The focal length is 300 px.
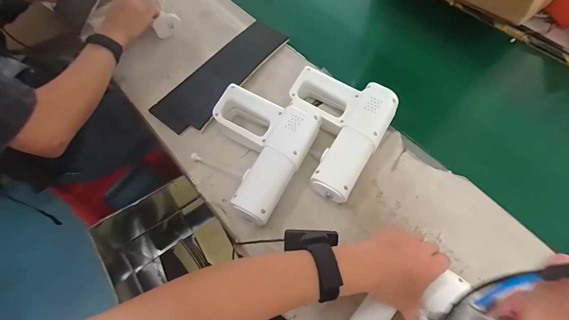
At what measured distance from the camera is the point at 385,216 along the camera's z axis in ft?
1.586

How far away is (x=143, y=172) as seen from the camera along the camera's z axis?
129.3 cm

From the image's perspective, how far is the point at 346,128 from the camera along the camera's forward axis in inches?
19.89

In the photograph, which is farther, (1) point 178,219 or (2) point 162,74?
(1) point 178,219

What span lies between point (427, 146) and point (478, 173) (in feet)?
0.451

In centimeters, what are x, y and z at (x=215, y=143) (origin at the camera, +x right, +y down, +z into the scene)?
(-13.2, -3.1, 58.2)

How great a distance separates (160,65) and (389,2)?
0.607 m

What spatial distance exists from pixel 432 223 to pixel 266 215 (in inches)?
10.14

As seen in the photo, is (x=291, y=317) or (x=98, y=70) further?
(x=98, y=70)

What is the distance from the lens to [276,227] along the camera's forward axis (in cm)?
48.4

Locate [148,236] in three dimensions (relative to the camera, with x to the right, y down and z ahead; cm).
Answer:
(-48.8, 27.3, 108.7)

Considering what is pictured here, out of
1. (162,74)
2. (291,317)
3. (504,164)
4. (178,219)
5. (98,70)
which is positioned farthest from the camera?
(178,219)

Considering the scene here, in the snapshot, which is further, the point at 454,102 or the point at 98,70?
the point at 454,102

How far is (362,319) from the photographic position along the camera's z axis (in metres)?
0.381

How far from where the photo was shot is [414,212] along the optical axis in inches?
19.03

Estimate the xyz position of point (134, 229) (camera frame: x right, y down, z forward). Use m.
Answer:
(-0.497, 0.229, 1.007)

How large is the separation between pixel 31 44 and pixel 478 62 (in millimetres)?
1215

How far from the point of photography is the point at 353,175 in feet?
1.575

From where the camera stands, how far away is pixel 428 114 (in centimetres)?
79.5

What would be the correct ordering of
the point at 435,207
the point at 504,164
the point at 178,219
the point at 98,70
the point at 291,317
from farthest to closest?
1. the point at 178,219
2. the point at 504,164
3. the point at 98,70
4. the point at 435,207
5. the point at 291,317

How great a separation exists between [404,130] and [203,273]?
671 mm

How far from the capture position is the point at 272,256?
341 mm

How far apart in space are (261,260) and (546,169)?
0.745m
